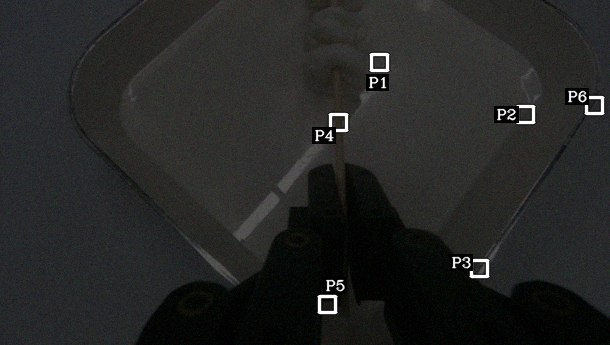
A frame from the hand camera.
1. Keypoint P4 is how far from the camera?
Approx. 0.098 meters.
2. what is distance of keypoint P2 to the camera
Approx. 0.124 meters.
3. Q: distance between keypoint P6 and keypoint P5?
Approx. 0.136 meters.
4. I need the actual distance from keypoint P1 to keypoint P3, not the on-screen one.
Approx. 0.088 meters.
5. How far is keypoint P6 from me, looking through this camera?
Approx. 0.128 meters.
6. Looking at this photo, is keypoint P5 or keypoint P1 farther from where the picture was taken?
Keypoint P1.
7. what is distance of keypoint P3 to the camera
Approx. 0.110 meters.
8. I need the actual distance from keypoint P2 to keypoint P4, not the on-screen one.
Approx. 0.083 meters.
